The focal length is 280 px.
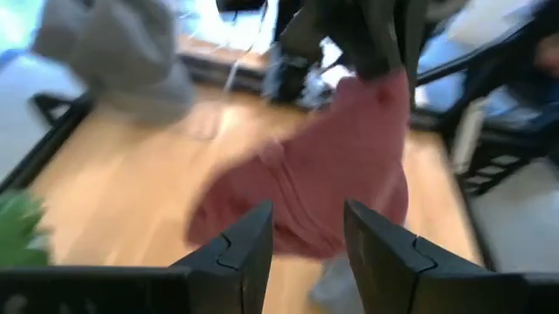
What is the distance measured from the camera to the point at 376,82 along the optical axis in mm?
176

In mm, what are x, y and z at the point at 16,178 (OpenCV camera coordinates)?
(-371, 26, 391)

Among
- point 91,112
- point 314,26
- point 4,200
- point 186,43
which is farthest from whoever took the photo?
point 186,43

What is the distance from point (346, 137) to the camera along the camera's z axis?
0.595 feet

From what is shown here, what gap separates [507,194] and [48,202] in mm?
2089

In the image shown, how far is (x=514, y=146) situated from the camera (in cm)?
68.1

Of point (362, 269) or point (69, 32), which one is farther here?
point (69, 32)

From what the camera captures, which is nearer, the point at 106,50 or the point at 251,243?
the point at 251,243

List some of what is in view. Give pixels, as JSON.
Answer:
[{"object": "maroon hat", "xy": [332, 182]}]

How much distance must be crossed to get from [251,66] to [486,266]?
60.4cm

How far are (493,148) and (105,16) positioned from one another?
0.832 metres

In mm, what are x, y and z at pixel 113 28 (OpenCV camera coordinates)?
(-233, -181, 386)

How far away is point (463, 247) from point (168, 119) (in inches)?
22.59

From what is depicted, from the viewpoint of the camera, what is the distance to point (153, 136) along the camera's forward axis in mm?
507

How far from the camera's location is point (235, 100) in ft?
1.999

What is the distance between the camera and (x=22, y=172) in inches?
15.72

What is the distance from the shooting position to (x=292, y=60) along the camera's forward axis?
1.847ft

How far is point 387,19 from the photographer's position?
0.163m
